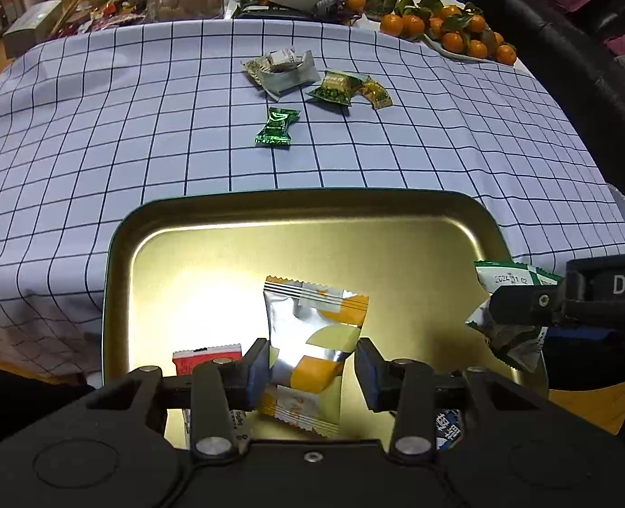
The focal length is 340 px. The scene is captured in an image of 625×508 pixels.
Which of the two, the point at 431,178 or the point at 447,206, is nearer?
the point at 447,206

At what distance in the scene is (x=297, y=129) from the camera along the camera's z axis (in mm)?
328

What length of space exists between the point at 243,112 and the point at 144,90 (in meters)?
0.139

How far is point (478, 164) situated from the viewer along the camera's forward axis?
0.338m

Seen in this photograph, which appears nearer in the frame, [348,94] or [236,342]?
[236,342]

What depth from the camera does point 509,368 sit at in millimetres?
231

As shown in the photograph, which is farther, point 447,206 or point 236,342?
point 447,206

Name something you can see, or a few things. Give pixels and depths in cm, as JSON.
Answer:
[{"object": "orange packet", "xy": [312, 330], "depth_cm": 14.7}, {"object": "gold tray", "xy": [139, 261], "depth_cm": 22.5}]

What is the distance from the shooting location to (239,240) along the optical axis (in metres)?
0.246

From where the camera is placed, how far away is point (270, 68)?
0.343 metres

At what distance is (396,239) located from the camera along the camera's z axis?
270 mm

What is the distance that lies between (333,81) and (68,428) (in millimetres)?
371

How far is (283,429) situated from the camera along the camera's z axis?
19.0 cm

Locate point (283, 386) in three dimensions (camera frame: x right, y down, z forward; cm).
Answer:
(-1.3, 5.8, 14.1)

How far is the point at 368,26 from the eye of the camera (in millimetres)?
439

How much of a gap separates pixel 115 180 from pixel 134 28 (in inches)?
9.30

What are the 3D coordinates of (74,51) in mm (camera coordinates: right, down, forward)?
(-319, -277, 309)

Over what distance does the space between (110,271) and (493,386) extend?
216 mm
